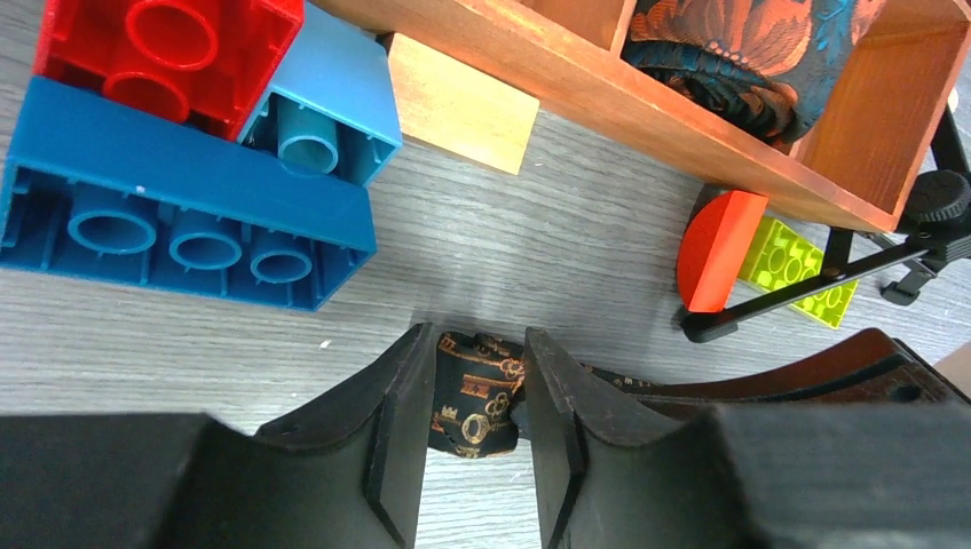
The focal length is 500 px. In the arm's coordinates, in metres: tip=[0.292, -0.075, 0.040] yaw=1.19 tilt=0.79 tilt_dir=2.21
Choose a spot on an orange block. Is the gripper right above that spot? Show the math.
Orange block: at (719, 233)
Spot straight below the gripper: (439, 312)
Offset right in the picture: about 0.119 m
Offset up in the picture: about 0.023 m
Picture right, in the arm's axes = (cos(yaw), sin(yaw)) = (cos(1.19), sin(1.19)) = (0.372, 0.928)
Picture up, in the arm's axes = (-sin(yaw), cos(yaw)) = (-0.928, 0.372)
Move = offset right * picture right + offset up * picture up = 0.119 * (0.372, 0.928) + 0.023 * (-0.928, 0.372) = (0.023, 0.119) m
New position = tip + move = (0.292, -0.075) + (0.023, 0.119) = (0.315, 0.044) m
Length of the move = sqrt(0.023^2 + 0.119^2) = 0.121 m
Lined up (within 0.02 m)? 0.121 >= 0.02, so no
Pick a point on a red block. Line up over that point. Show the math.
Red block: at (180, 57)
Spot straight below the gripper: (439, 312)
Offset right in the picture: about -0.067 m
Offset up in the picture: about 0.069 m
Picture right, in the arm's axes = (cos(yaw), sin(yaw)) = (cos(1.19), sin(1.19)) = (0.372, 0.928)
Picture up, in the arm's axes = (-sin(yaw), cos(yaw)) = (-0.928, 0.372)
Move = offset right * picture right + offset up * picture up = -0.067 * (0.372, 0.928) + 0.069 * (-0.928, 0.372) = (-0.089, -0.037) m
New position = tip + move = (0.292, -0.075) + (-0.089, -0.037) = (0.203, -0.112) m
Length of the move = sqrt((-0.089)^2 + (-0.037)^2) = 0.096 m
Lined up to begin with (within 0.02 m)? 0.096 >= 0.02, so no
